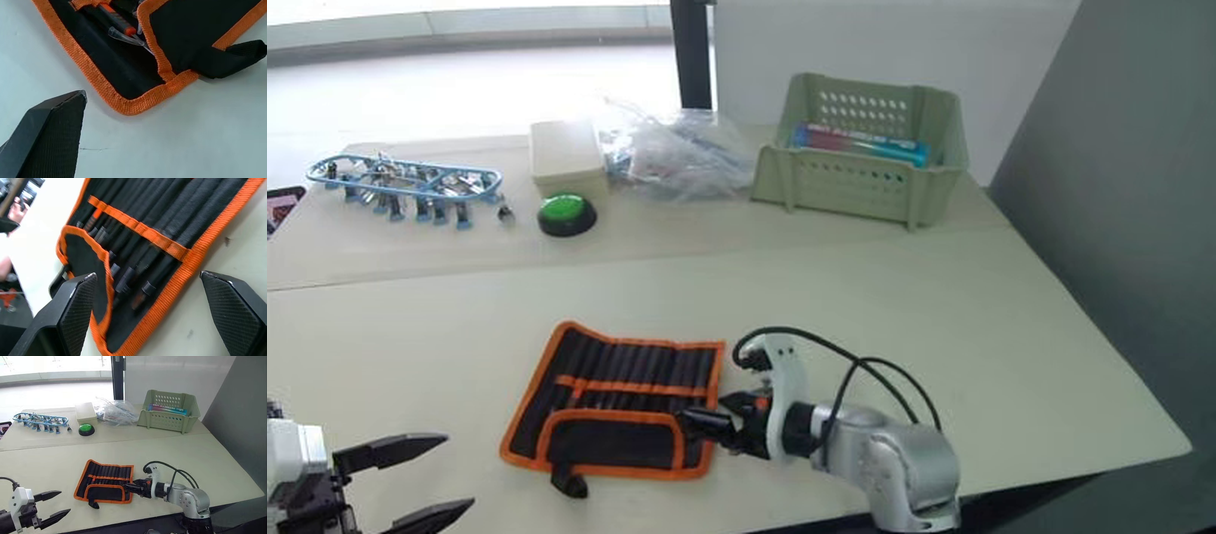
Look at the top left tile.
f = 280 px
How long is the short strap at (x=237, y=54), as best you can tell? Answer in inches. around 2.0 in
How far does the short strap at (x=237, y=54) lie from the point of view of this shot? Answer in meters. around 0.183 m
